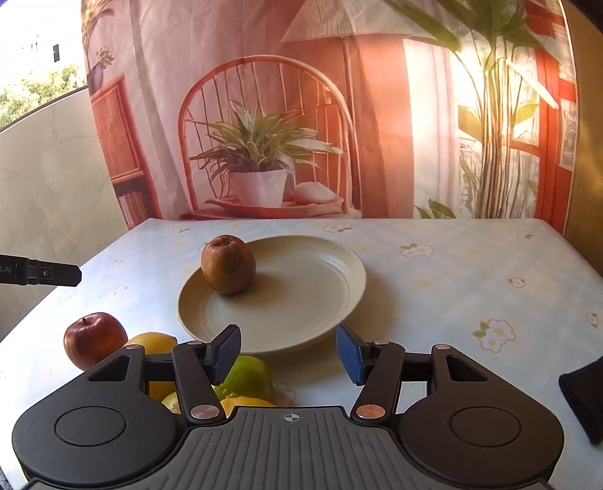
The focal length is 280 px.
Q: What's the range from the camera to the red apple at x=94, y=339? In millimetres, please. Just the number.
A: 203
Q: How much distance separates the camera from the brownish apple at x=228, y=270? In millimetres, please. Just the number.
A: 289
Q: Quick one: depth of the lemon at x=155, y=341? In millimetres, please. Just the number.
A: 193
